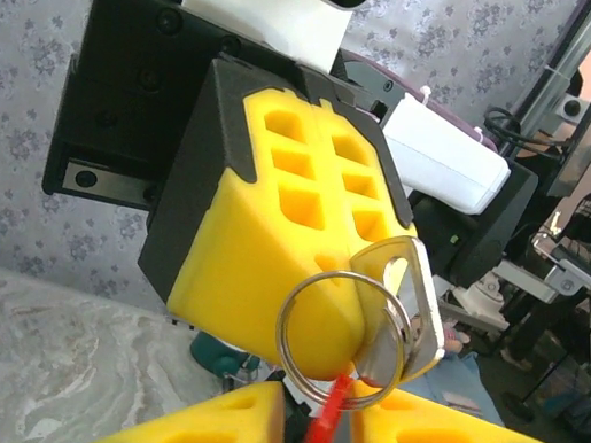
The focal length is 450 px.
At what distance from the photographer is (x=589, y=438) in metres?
2.739

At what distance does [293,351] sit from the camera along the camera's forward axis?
85mm

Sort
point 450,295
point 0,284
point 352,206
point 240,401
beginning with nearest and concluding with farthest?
point 240,401
point 352,206
point 0,284
point 450,295

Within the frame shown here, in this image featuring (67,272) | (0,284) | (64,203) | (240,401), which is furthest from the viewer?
(67,272)

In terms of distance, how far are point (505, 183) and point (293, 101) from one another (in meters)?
0.335

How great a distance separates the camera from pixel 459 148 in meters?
0.340

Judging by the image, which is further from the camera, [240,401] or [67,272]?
[67,272]

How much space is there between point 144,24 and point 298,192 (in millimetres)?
60

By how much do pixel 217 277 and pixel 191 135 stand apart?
1.49 inches

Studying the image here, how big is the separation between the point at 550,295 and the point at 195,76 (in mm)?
828

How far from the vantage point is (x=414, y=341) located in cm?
7.0

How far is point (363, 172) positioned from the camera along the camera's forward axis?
11.0 cm

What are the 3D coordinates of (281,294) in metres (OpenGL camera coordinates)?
(-0.003, -0.013, -0.083)

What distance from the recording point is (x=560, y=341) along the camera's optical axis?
333.2cm

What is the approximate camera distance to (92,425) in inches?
19.67

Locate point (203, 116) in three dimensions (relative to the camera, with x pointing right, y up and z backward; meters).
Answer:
(-0.020, 0.023, -0.101)

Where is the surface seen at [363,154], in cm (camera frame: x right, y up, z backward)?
(1.7, 1.7, -11.6)

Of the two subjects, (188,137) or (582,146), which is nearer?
(188,137)

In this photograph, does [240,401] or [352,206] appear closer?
[240,401]

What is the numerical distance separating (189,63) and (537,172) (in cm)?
62.5

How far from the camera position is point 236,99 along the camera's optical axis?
9.8cm

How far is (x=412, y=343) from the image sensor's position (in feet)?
0.231

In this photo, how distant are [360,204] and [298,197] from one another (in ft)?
0.055
